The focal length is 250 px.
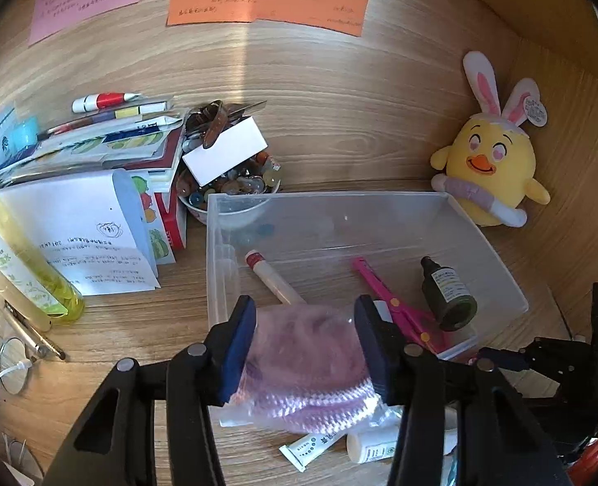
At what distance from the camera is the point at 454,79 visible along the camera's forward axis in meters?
0.251

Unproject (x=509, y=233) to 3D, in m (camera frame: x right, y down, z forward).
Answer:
(0.375, -0.017, 0.340)

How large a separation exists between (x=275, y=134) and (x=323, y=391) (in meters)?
0.244

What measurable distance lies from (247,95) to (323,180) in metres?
0.151

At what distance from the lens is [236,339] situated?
8.6 cm

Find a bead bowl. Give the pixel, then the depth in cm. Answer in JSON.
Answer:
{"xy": [232, 186], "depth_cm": 22.1}

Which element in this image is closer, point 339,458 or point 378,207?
point 339,458

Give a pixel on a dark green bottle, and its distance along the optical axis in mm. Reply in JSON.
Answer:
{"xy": [450, 297], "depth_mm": 185}

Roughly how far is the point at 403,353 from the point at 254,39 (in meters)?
0.257

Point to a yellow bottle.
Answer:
[23,268]

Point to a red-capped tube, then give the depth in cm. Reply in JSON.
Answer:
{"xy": [271, 277], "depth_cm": 21.1}

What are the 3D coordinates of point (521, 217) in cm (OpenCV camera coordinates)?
(31.7, -3.6, 25.9)

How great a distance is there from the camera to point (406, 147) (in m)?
0.323

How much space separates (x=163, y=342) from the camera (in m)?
0.177

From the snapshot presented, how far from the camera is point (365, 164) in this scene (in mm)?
324

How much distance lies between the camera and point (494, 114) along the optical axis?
0.849 ft

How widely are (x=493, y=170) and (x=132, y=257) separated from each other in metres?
0.417

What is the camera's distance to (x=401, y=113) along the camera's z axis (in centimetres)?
27.7

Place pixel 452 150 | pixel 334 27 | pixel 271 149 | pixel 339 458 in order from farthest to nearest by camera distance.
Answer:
pixel 452 150, pixel 271 149, pixel 334 27, pixel 339 458

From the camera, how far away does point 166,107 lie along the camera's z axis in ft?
0.587

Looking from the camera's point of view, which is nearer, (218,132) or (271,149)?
(218,132)

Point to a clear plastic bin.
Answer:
(487, 244)
